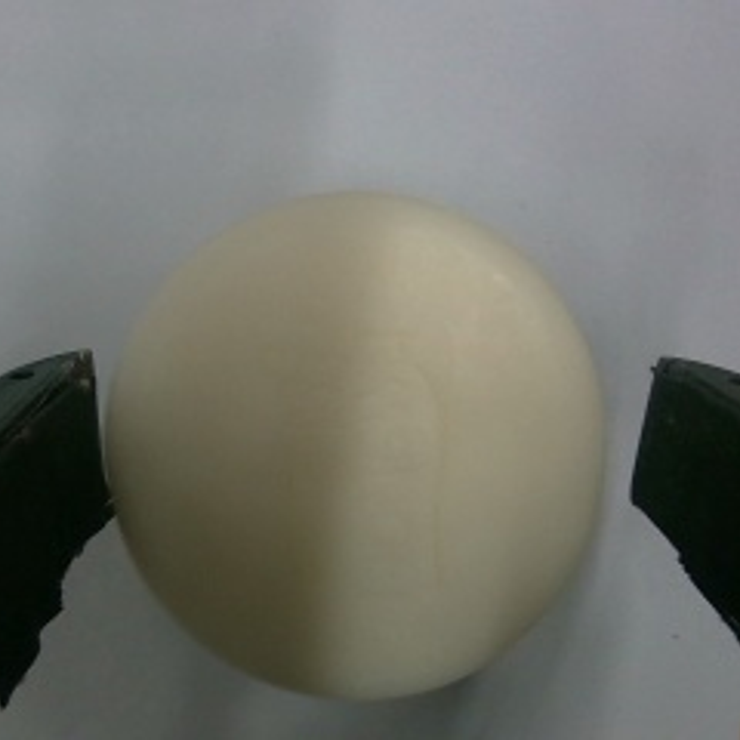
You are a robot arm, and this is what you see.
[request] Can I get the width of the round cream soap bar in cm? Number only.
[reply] 5.9
